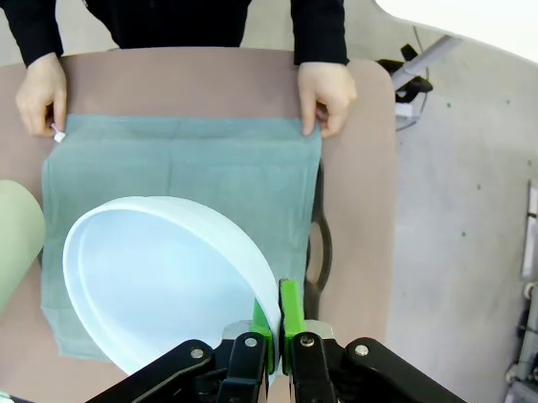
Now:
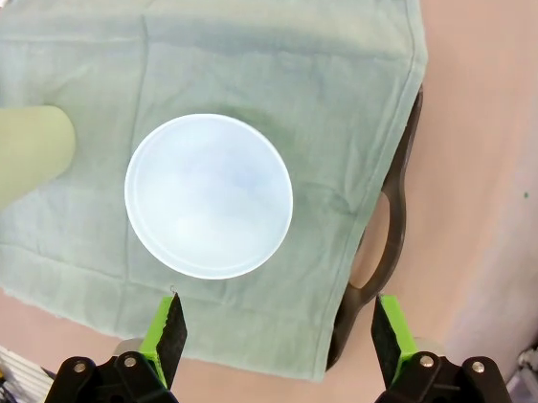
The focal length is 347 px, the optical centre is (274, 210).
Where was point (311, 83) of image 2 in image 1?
[261, 180]
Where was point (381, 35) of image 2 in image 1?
[293, 147]
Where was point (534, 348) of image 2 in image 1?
[516, 362]
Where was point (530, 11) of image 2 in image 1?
[382, 104]
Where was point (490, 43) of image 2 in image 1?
[358, 133]
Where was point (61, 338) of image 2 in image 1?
[109, 382]
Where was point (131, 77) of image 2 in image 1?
[159, 188]
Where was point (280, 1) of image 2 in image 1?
[237, 137]
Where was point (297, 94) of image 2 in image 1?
[254, 187]
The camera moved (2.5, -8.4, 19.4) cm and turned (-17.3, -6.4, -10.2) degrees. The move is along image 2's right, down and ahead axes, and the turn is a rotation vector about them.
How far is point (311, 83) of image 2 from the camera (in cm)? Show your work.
Match in image 1: (261, 180)
Lens distortion: too large to triangulate
Estimated depth ≈ 23.8 cm
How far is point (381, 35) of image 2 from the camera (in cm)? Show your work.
Match in image 1: (293, 147)
Lens distortion: too large to triangulate
Estimated depth ≈ 21.7 cm
